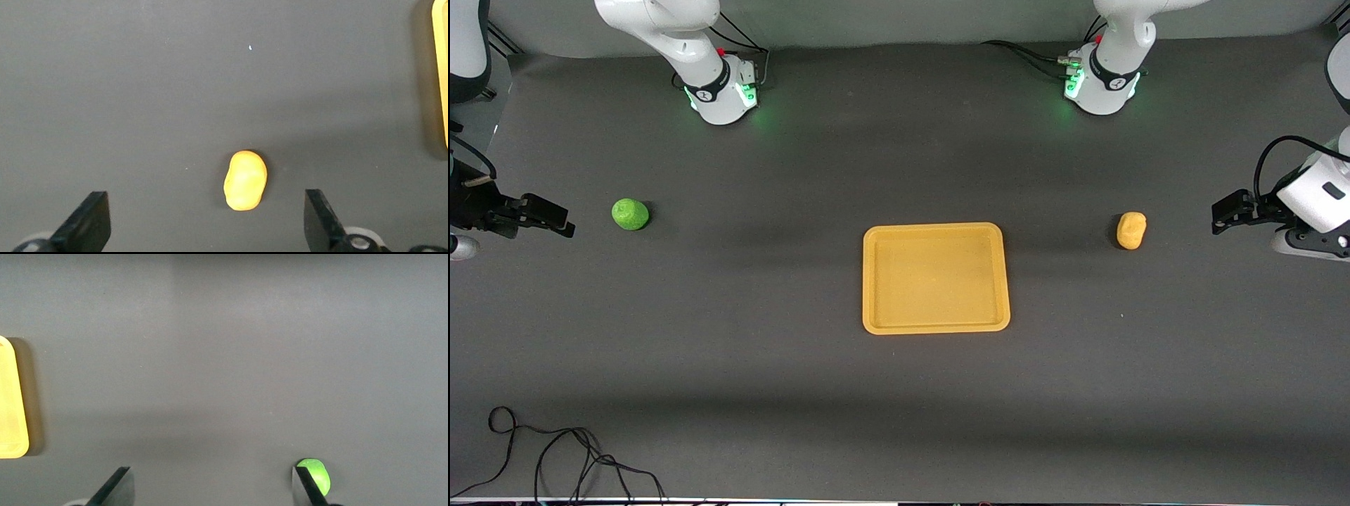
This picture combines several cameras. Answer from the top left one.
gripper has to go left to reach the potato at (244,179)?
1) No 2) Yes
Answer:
1)
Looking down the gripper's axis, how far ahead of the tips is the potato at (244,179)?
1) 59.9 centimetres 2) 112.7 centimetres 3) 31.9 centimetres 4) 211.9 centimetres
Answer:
3)
